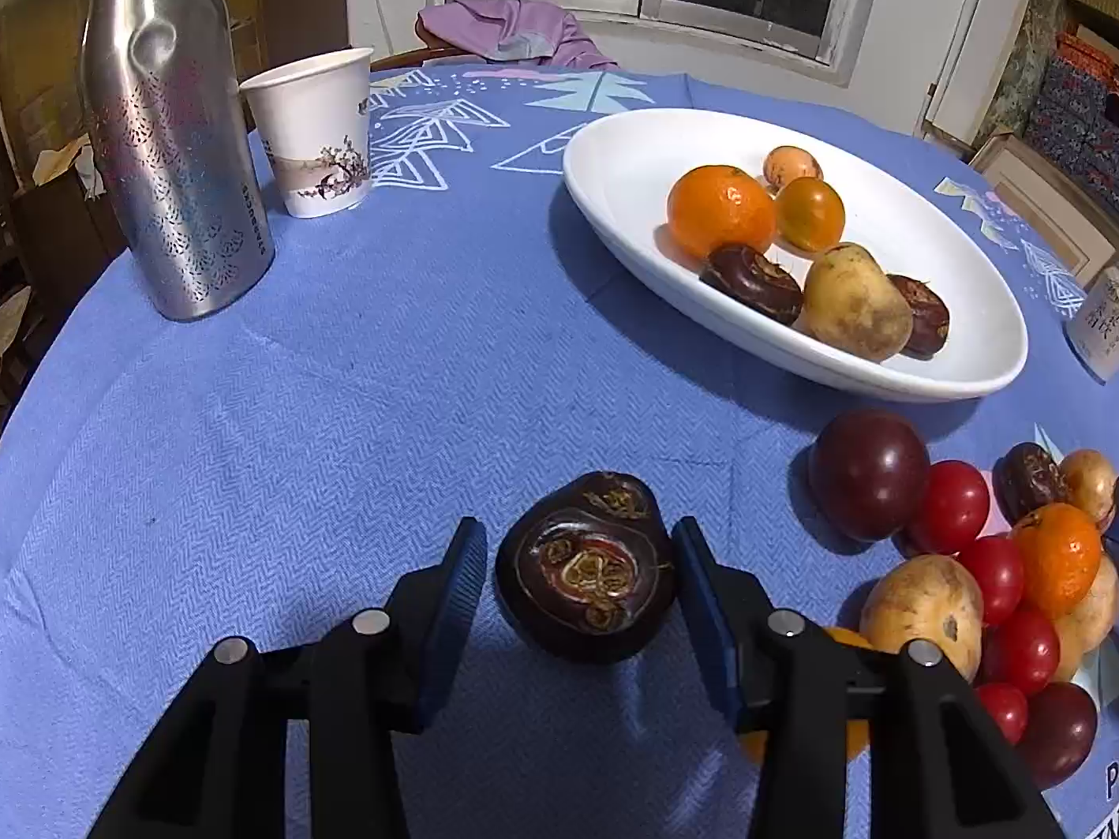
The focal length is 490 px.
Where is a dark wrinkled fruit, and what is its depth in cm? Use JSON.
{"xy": [585, 574], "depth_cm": 10.0}
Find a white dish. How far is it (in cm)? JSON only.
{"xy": [624, 160], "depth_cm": 23.7}
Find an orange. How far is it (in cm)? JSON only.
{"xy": [716, 207], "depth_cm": 17.1}
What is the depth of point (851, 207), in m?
0.265
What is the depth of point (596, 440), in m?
0.149
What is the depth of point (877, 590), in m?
0.106
